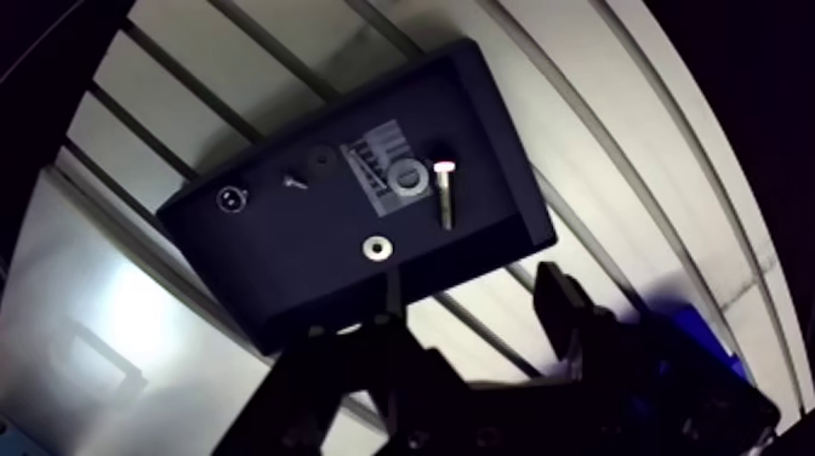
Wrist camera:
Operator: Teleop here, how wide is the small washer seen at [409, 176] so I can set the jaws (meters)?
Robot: 0.024 meters
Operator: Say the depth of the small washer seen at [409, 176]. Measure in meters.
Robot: 0.267 meters
